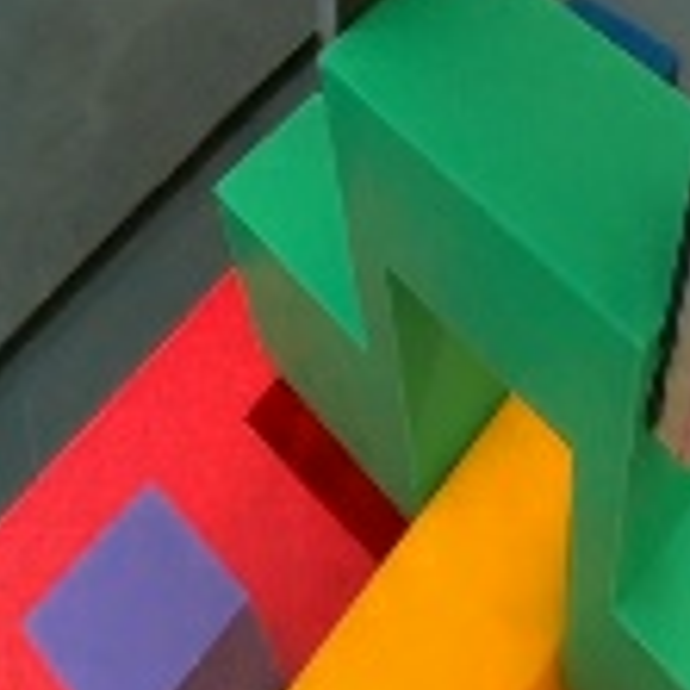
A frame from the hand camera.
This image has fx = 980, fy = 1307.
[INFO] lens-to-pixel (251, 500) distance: 249 mm
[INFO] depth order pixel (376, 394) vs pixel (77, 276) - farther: pixel (77, 276)
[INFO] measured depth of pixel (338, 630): 198 mm
